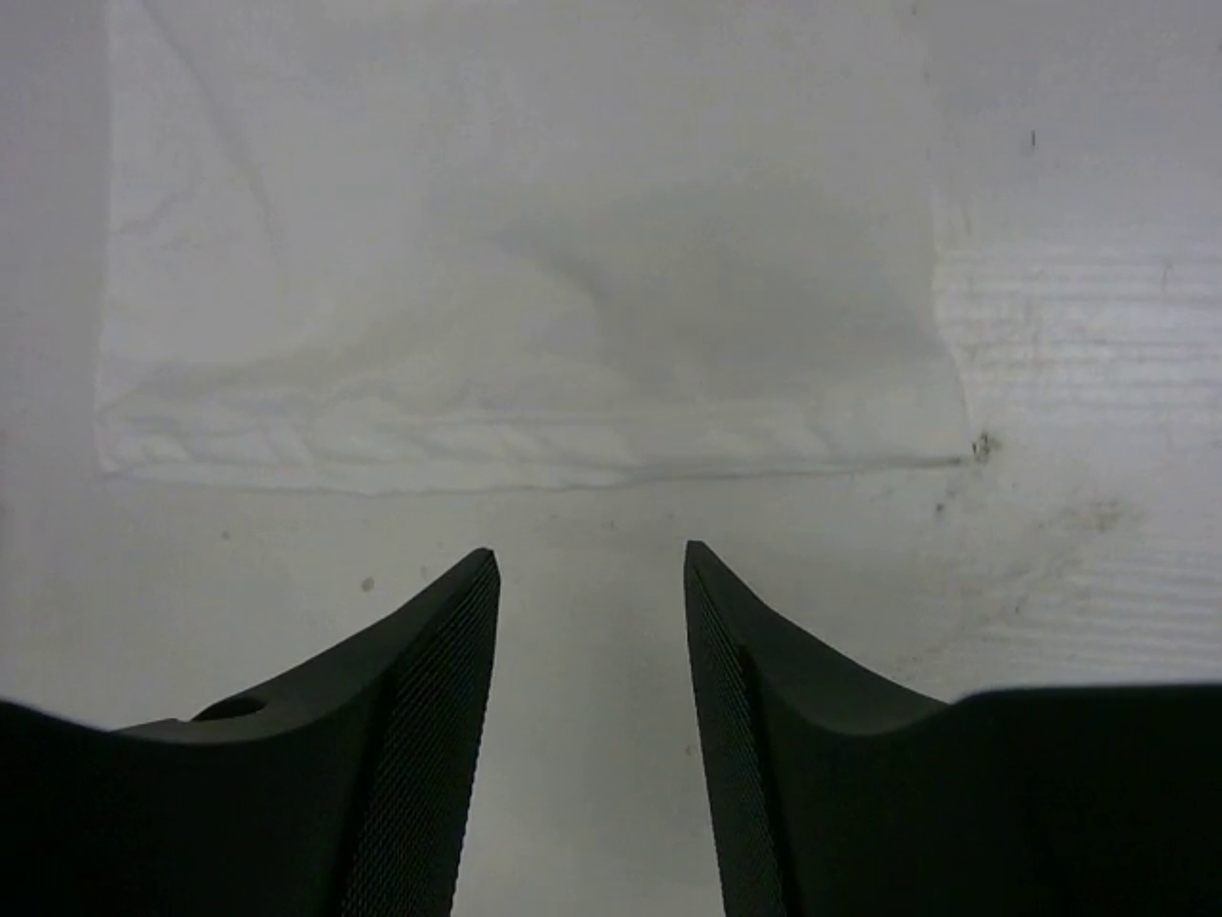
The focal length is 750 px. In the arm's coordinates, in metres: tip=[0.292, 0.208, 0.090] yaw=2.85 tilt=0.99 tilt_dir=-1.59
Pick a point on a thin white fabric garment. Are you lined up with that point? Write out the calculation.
Thin white fabric garment: pixel (527, 243)
Where the gripper would land, going straight down: (699, 545)
Offset right in the picture ≈ -0.054 m
Offset up in the picture ≈ 0.097 m
Picture right, in the arm's axes = (cos(yaw), sin(yaw)) = (cos(2.85), sin(2.85)) = (-0.958, 0.287)
Picture up, in the arm's axes = (-sin(yaw), cos(yaw)) = (-0.287, -0.958)
Move = offset right × picture right + offset up × picture up = -0.054 × (-0.958, 0.287) + 0.097 × (-0.287, -0.958) = (0.024, -0.108) m
Goal = tip + move = (0.292, 0.208) + (0.024, -0.108) = (0.316, 0.100) m
Distance to move = √(0.024² + (-0.108)²) = 0.111 m
Lined up (within 0.02 m)? 0.111 ≥ 0.02, so no
